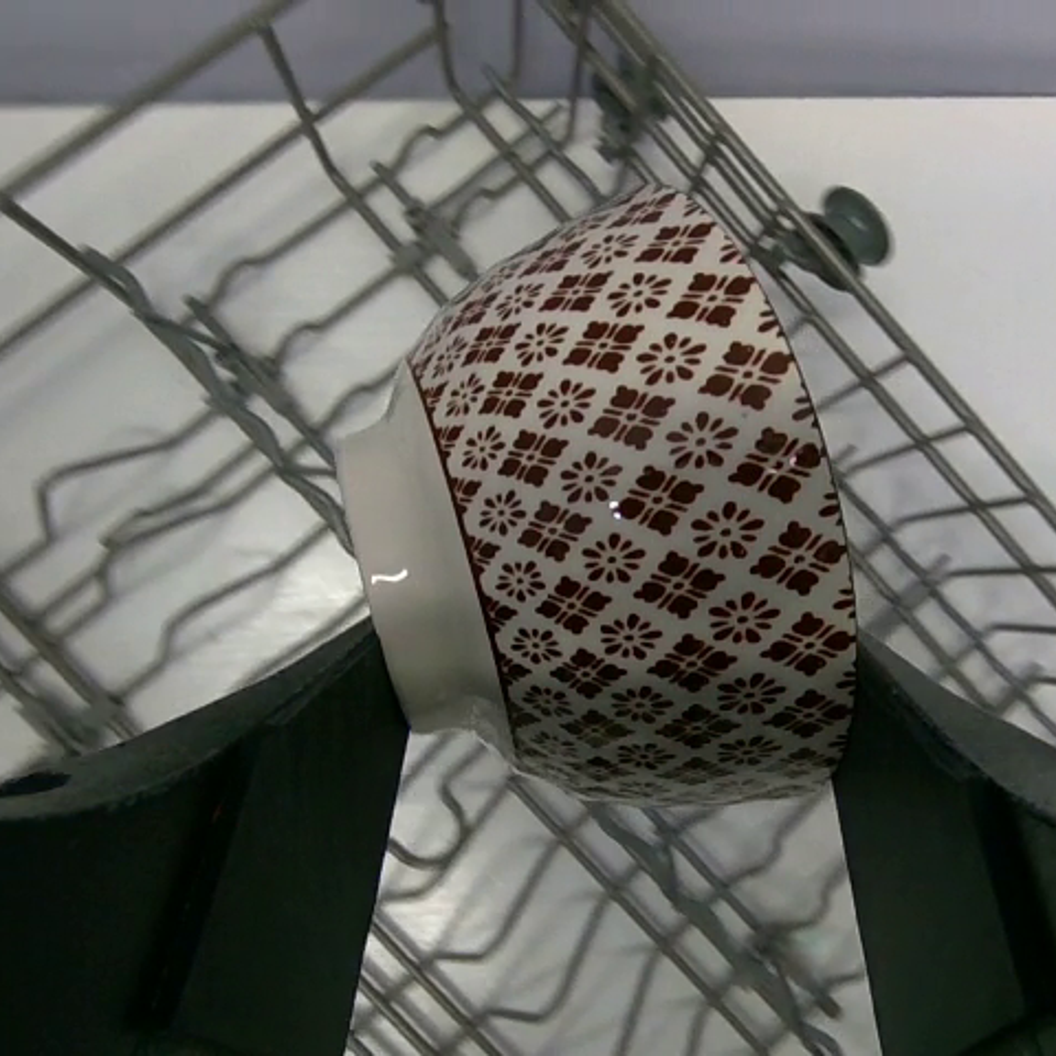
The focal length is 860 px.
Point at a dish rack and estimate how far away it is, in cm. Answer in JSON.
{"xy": [713, 914], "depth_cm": 33.3}
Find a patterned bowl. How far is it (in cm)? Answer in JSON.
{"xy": [590, 500], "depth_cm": 10.6}
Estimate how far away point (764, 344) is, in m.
0.108
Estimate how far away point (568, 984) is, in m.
0.324
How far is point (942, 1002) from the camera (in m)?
0.087
